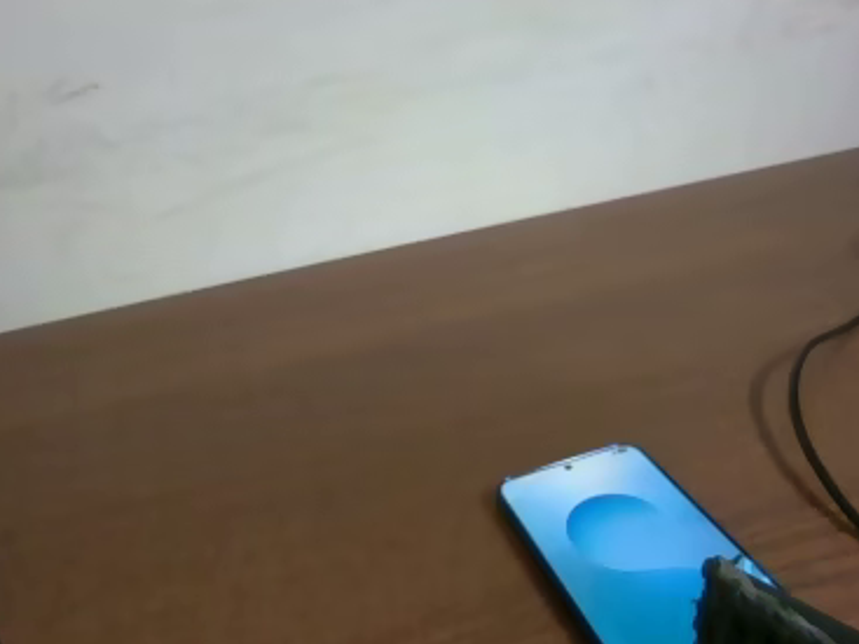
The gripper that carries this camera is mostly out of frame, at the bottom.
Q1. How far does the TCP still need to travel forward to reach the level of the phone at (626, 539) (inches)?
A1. 7.1 inches in the pointing direction.

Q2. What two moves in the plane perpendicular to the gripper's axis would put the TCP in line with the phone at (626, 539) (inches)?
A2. You'd move 4.7 inches right and 5.6 inches down.

